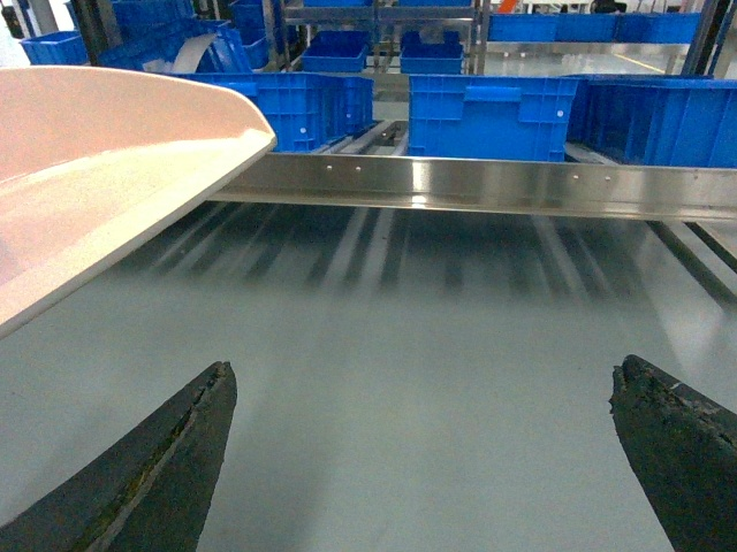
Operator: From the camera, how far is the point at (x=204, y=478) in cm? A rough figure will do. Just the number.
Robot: 9
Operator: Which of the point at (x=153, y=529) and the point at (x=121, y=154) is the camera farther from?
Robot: point at (x=121, y=154)
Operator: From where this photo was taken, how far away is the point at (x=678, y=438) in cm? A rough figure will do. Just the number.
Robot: 8
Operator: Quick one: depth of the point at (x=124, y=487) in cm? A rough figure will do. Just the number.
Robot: 7
